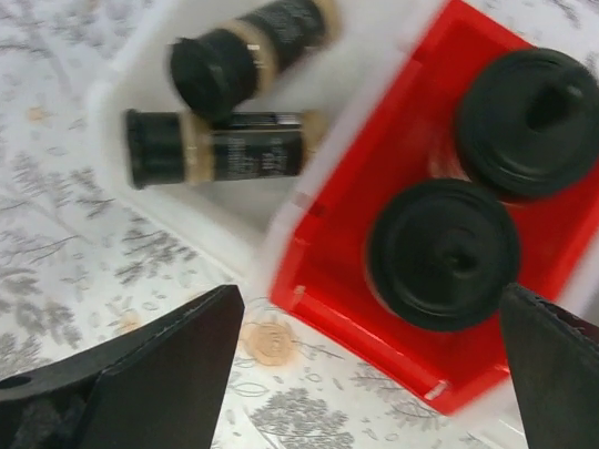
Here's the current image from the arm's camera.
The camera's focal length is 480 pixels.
<question>How far does the surface at (x=527, y=338) sit from the surface at (x=408, y=297)? Answer in a sentence.</question>
<answer>The distance is about 0.072 metres.</answer>
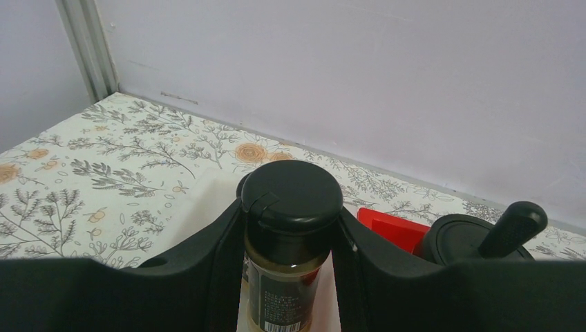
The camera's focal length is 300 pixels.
<question>How far does the surface at (x=381, y=23) sit from the surface at (x=444, y=112)? Answer in a sentence.</question>
<answer>The distance is about 0.123 metres.</answer>
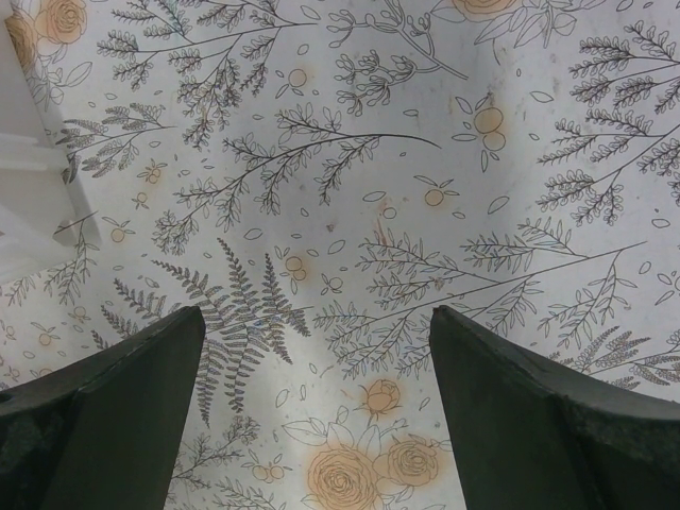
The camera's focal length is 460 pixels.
<question>How far does the surface at (x=473, y=121) sit from the surface at (x=407, y=239)? Answer in a sentence.</question>
<answer>The distance is about 0.063 metres.</answer>
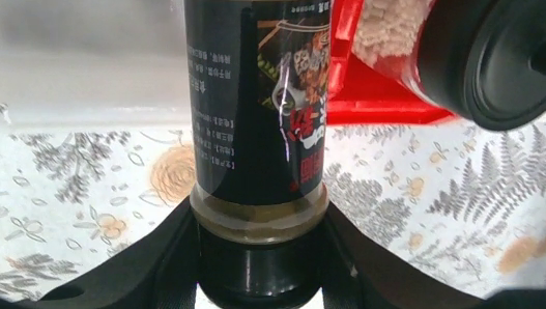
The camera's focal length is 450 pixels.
<question>How far does the surface at (x=456, y=177) sit from the surface at (x=268, y=59)? Answer in a sentence.</question>
<answer>The distance is about 0.304 metres.</answer>
